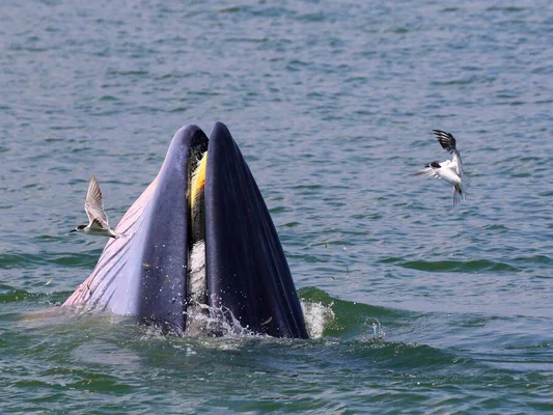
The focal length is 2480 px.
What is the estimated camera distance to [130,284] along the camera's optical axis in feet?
47.5

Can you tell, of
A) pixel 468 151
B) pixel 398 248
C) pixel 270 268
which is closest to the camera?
pixel 270 268

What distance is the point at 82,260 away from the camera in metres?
24.2

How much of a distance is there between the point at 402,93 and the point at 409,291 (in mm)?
17646

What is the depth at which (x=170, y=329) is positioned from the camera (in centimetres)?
1426

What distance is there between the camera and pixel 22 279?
22414mm

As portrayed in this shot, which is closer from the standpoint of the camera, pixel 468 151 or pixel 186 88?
pixel 468 151

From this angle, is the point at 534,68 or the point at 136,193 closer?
the point at 136,193

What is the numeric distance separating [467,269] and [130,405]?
1028 centimetres

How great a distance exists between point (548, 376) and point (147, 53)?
31195mm

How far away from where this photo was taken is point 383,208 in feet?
92.6

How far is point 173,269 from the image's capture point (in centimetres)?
1412

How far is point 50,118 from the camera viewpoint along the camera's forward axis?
36832mm

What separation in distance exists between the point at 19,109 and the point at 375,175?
869 centimetres

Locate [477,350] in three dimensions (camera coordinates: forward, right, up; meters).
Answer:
(17.05, 1.38, -0.98)

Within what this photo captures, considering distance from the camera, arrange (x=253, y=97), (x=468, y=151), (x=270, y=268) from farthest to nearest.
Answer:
(x=253, y=97)
(x=468, y=151)
(x=270, y=268)

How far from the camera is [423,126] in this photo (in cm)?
3573

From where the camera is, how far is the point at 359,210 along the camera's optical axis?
28019mm

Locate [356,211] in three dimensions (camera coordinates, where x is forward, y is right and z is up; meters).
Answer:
(27.93, 0.90, -0.04)

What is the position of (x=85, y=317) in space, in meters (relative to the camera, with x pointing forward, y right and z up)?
(15.75, -1.21, -0.70)

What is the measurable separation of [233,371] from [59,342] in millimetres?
1695

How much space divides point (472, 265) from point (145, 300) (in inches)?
401
